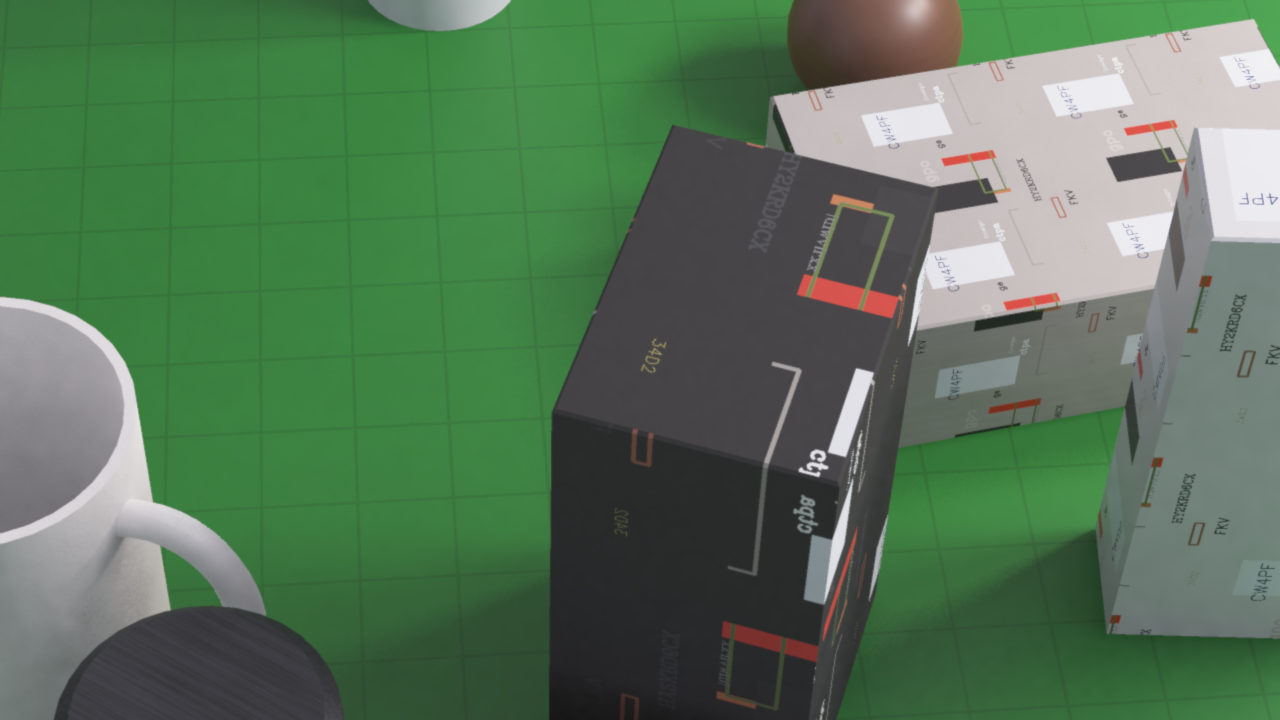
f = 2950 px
Please report the distance between the lens and the box seen at (x=733, y=438).
=> From the viewpoint of this photo, the box seen at (x=733, y=438) is 66.2 cm away.
Which of the mug seen at (x=97, y=534) or the point at (x=1094, y=541) is the shorter distance from the camera?
=> Checking the mug seen at (x=97, y=534) against the point at (x=1094, y=541), the one with less depth is the mug seen at (x=97, y=534).
distance from camera to the point at (x=850, y=672)?
=> The point at (x=850, y=672) has a depth from the camera of 82.5 cm.
Out of the point at (x=1224, y=209) and the point at (x=1058, y=374), which one is the farther away?
=> Seen from the camera, of the point at (x=1224, y=209) and the point at (x=1058, y=374) the further one is the point at (x=1058, y=374).
Checking: how far is the point at (x=1004, y=411) from my camera right now?
=> The camera is separated from the point at (x=1004, y=411) by 87.8 cm.
Need depth of the point at (x=1095, y=358) from the camera.
=> The image puts the point at (x=1095, y=358) at a depth of 86.9 cm.
In this picture, how far from the camera is the point at (x=128, y=579)?
=> The depth of the point at (x=128, y=579) is 76.4 cm.
The box seen at (x=733, y=438) to the point at (x=1004, y=411), how far?
=> The distance separating the box seen at (x=733, y=438) and the point at (x=1004, y=411) is roughly 23.4 cm.
